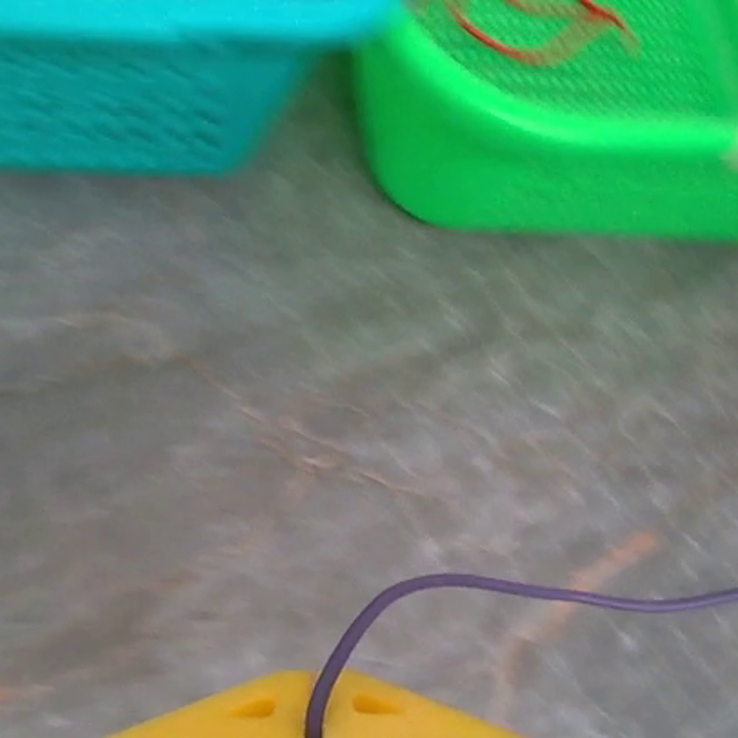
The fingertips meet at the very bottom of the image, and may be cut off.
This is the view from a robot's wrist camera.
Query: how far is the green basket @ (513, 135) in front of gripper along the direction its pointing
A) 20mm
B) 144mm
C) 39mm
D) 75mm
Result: B
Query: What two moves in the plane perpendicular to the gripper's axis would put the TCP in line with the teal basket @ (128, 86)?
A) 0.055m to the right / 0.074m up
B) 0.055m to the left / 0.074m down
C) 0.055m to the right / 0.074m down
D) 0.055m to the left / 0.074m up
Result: D
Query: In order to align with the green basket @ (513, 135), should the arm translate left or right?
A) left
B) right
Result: B
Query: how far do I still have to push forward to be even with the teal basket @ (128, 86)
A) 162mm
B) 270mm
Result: A
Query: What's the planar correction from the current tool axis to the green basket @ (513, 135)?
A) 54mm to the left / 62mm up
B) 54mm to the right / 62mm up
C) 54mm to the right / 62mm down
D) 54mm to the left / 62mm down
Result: B
